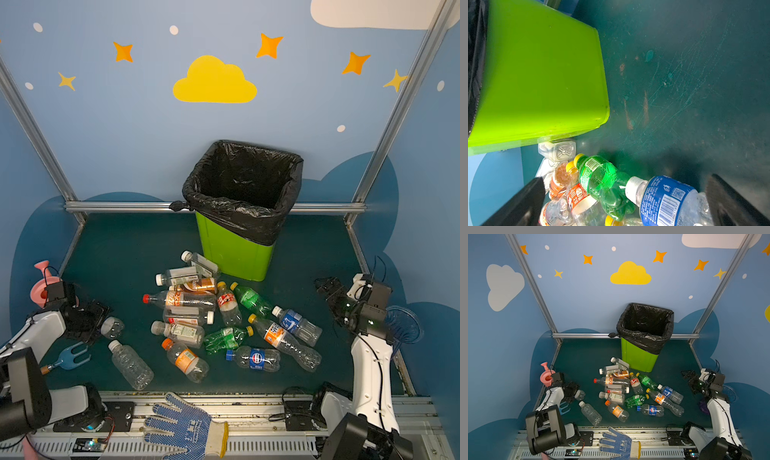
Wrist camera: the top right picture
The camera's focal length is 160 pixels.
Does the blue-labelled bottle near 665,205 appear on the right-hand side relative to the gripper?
Yes.
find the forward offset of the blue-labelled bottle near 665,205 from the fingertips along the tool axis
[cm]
4.6 cm.
